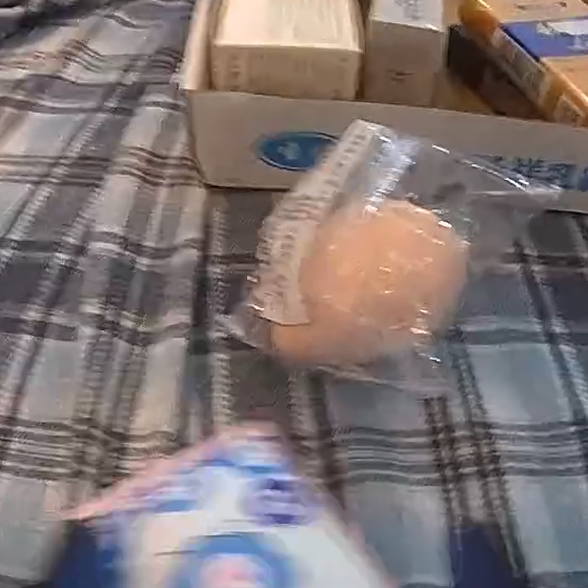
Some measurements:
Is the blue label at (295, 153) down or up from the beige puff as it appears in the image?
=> up
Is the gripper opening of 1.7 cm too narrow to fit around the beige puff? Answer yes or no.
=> Yes
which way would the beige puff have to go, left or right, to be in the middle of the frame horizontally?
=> left
